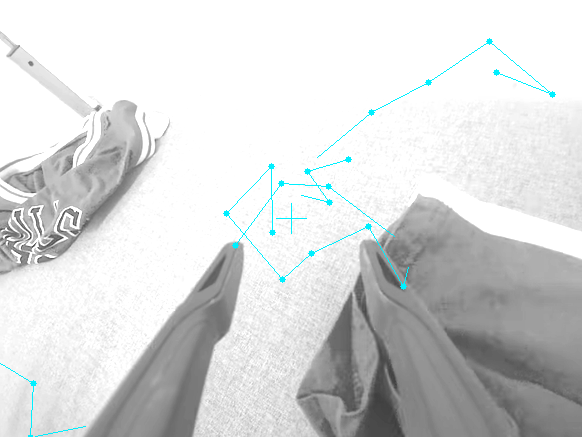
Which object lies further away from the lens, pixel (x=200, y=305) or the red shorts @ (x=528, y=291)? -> The red shorts @ (x=528, y=291)
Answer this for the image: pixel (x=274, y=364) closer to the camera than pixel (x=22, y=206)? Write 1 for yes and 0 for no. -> 1
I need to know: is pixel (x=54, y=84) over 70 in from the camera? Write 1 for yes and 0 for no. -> 0
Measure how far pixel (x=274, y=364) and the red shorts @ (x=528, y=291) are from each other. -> Around 6.4 in
